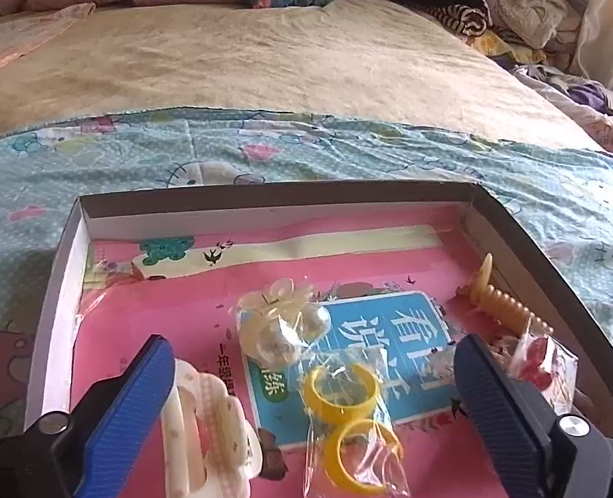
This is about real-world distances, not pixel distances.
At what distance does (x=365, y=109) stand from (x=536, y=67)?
1.335 metres

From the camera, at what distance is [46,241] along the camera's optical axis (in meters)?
0.242

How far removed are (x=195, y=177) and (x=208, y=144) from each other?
5.3cm

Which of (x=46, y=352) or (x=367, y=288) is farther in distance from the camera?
(x=367, y=288)

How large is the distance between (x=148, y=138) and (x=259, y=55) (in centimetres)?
30.5

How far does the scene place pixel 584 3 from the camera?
4.273 feet

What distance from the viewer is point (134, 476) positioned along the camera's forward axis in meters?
0.151

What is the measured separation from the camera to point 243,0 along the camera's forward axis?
0.943 m

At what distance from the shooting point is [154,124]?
0.379m

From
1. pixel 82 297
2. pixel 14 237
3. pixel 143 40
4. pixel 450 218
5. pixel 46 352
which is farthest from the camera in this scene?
pixel 143 40

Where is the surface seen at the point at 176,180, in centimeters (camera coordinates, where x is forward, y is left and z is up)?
(31.5, 10.5, 5.5)

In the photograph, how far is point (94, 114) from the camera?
14.61 inches

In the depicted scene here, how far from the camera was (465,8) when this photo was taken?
1.277 m

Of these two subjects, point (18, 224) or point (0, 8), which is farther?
point (0, 8)

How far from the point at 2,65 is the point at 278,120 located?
20.88 inches

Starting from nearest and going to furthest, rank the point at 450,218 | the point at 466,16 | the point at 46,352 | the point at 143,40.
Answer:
the point at 46,352
the point at 450,218
the point at 143,40
the point at 466,16

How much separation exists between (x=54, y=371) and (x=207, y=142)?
25.4 cm

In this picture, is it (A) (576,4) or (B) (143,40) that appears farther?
(A) (576,4)

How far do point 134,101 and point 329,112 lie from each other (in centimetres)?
22.5

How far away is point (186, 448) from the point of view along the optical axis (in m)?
0.142

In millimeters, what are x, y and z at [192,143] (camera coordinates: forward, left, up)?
(357, 104, 96)

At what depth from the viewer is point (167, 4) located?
903mm

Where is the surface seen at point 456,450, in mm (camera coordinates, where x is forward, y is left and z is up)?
(179, -75, -102)
